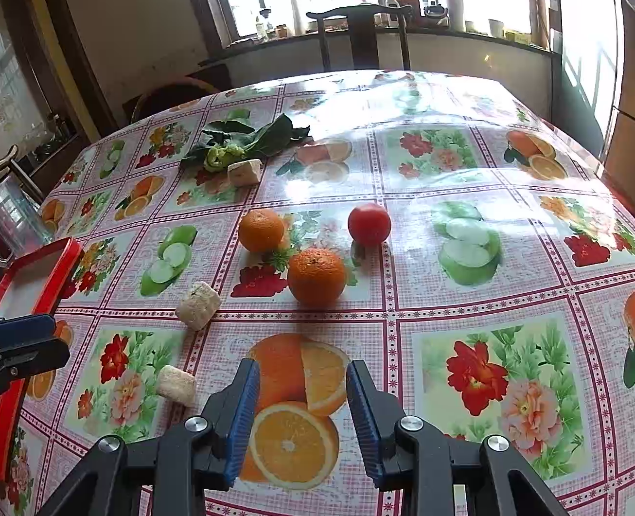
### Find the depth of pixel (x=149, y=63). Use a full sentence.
The distance between the camera and pixel (x=149, y=63) comes out to 1308 millimetres.

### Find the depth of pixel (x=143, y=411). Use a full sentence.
The distance between the camera and pixel (x=143, y=411) comes out to 150 millimetres.

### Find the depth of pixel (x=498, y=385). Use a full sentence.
The distance between the camera and pixel (x=498, y=385) comes out to 128 millimetres.

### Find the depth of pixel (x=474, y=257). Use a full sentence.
The distance between the camera and pixel (x=474, y=257) comes out to 189 millimetres.

